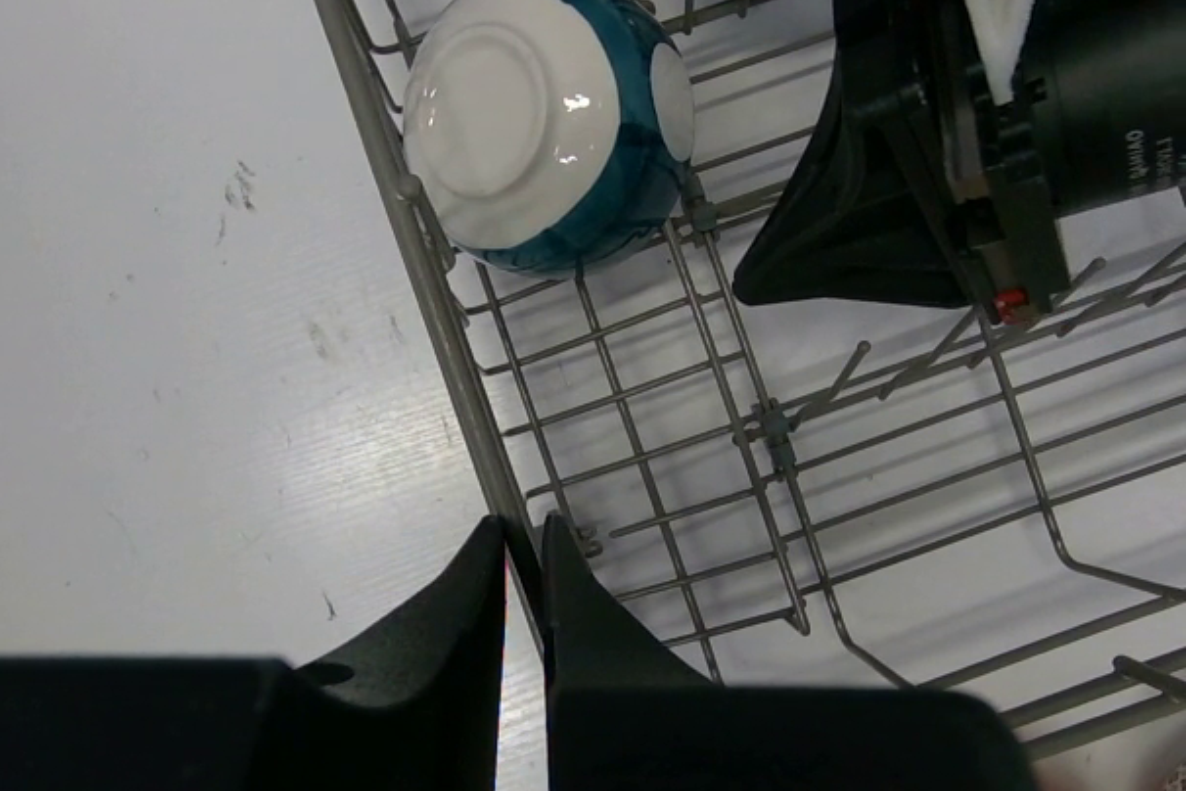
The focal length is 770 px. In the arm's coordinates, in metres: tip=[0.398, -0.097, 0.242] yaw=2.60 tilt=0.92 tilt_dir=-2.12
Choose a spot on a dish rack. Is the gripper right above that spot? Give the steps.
Dish rack: pixel (819, 504)
Where the gripper would land: (545, 492)
Error right in the image ≈ 0.138 m
Error up in the image ≈ -0.004 m
Image right, in the arm's axes = (cos(yaw), sin(yaw)) = (cos(2.60), sin(2.60)) = (-0.857, 0.516)
Image up, in the arm's axes = (-sin(yaw), cos(yaw)) = (-0.516, -0.857)
Move = error right · image right + error up · image up = 0.138 · (-0.857, 0.516) + (-0.004) · (-0.516, -0.857) = (-0.116, 0.075) m
New position = tip + move = (0.398, -0.097) + (-0.116, 0.075) = (0.282, -0.022) m
Distance to move = √((-0.116)² + 0.075²) = 0.138 m
Lined up (within 0.02 m)? 0.138 ≥ 0.02, so no
